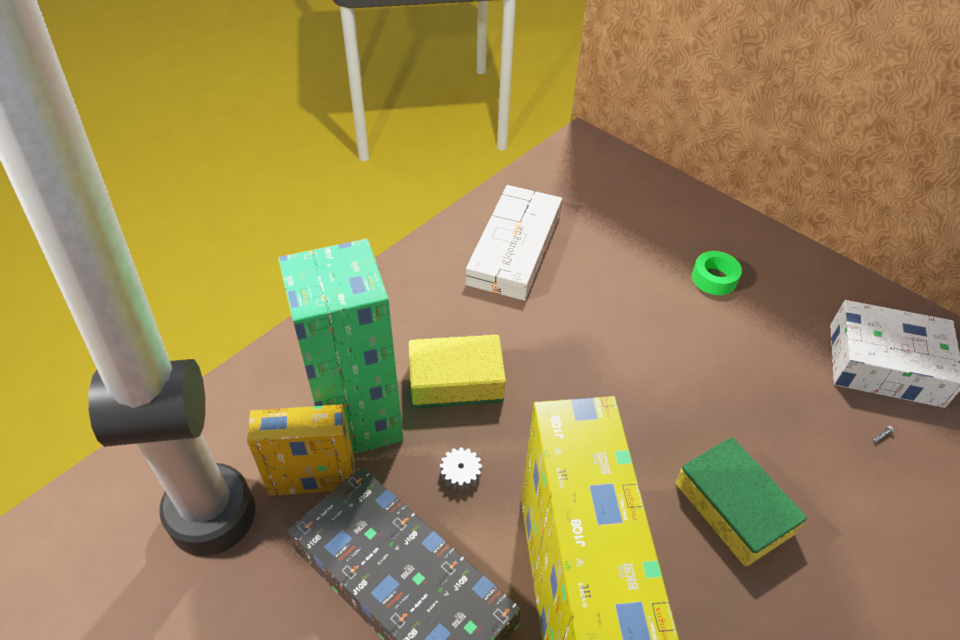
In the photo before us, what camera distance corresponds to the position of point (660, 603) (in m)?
0.47

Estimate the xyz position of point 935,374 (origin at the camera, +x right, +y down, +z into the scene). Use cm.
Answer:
(43.8, 5.2, 73.4)

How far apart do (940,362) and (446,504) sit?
0.50 metres

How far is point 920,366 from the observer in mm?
739

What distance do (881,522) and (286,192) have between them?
64.30 inches

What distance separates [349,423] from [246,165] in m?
1.54

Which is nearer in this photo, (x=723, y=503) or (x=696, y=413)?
(x=723, y=503)

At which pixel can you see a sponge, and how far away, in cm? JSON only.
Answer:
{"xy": [740, 501], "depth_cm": 65.3}

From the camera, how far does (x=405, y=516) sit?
630 millimetres

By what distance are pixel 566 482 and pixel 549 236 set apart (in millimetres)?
424

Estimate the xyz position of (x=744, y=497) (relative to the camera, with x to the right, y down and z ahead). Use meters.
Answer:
(0.227, 0.152, 0.656)

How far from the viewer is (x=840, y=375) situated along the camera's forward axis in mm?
761

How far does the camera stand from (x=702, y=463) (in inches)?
26.62

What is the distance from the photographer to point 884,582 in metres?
0.64

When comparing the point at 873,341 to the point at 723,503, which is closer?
the point at 723,503

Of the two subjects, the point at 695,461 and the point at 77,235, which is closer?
the point at 77,235

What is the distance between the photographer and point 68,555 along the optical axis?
644 millimetres

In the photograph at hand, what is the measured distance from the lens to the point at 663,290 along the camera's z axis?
0.85m
